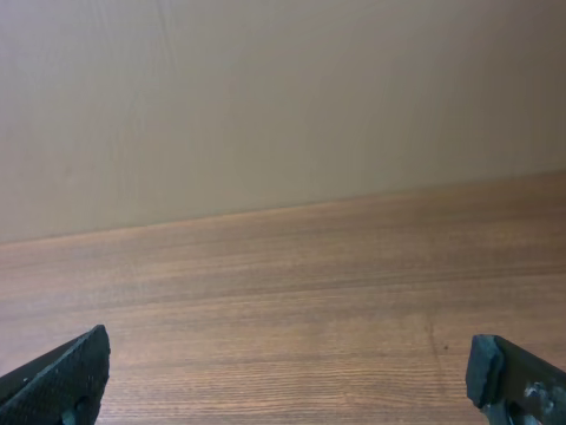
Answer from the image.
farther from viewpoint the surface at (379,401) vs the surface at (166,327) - The surface at (166,327)
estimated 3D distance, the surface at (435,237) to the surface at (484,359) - 41 cm
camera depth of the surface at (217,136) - 61 cm
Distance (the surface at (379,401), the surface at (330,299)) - 13 cm
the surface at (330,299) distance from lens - 41 cm
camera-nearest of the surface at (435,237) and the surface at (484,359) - The surface at (484,359)
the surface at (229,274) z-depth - 49 cm
